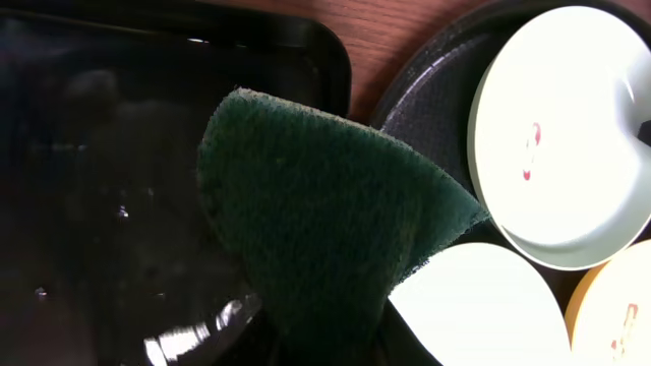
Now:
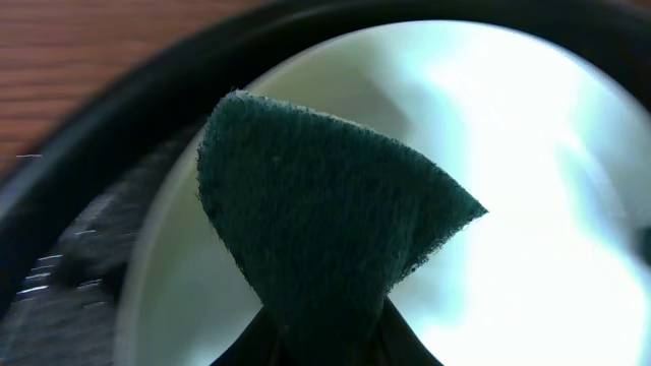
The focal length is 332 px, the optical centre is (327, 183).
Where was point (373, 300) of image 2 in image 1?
on the gripper
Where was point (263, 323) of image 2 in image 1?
on the gripper
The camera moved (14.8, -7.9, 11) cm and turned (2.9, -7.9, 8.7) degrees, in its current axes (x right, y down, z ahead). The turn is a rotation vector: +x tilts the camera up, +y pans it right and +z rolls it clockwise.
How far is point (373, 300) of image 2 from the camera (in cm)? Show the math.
Match in image 1: it moves with the camera, so can't triangulate
Estimated depth ≈ 7.2 cm
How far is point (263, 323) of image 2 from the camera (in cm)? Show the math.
Match in image 1: it moves with the camera, so can't triangulate
Estimated depth ≈ 7.4 cm
